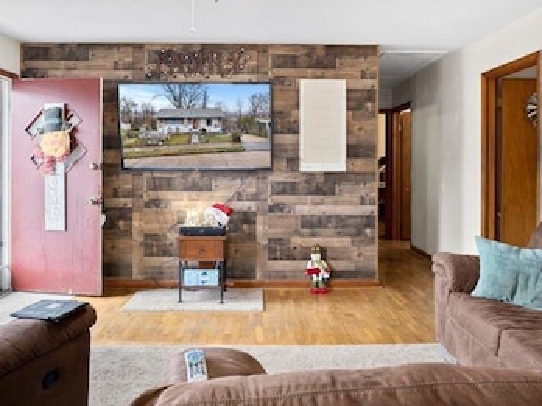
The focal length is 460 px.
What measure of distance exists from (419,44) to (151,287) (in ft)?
12.2

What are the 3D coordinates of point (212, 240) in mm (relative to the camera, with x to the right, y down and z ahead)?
(-544, 334, 4287)

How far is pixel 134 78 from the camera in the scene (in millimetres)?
4583

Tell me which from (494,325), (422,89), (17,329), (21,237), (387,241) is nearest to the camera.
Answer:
(17,329)

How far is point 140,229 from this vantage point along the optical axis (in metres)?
4.74

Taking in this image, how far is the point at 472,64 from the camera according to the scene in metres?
4.53

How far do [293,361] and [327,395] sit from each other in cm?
245

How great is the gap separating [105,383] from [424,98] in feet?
16.5

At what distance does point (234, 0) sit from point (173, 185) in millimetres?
2044

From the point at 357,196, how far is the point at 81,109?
2.87 m

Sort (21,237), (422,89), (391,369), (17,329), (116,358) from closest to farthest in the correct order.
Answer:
1. (391,369)
2. (17,329)
3. (116,358)
4. (21,237)
5. (422,89)

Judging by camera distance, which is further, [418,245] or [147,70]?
[418,245]

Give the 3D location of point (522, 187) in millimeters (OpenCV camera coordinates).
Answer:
(2405, -162, 4400)

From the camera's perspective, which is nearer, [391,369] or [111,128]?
[391,369]

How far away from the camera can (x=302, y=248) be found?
4.77m

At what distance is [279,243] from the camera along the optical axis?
4.76 meters

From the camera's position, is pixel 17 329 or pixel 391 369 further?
pixel 17 329

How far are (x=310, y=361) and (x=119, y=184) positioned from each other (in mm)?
2755

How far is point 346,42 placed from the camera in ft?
14.7

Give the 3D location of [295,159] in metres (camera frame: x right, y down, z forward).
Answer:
(0.25, -0.46, 4.71)

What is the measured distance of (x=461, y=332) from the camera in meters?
2.73

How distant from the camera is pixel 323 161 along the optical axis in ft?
15.3

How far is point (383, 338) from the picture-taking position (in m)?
3.44
